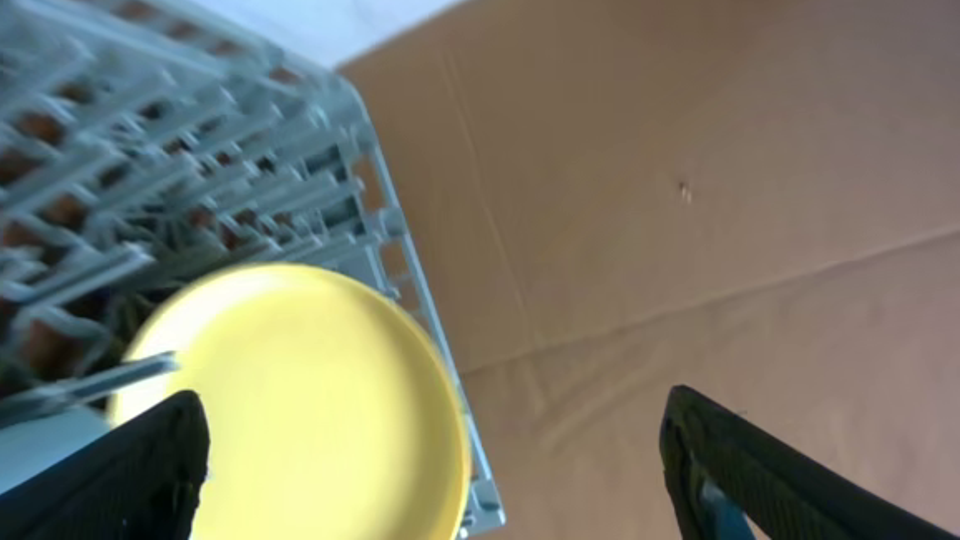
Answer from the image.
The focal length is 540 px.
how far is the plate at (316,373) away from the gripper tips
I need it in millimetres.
257 mm
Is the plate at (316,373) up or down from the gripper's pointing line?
down
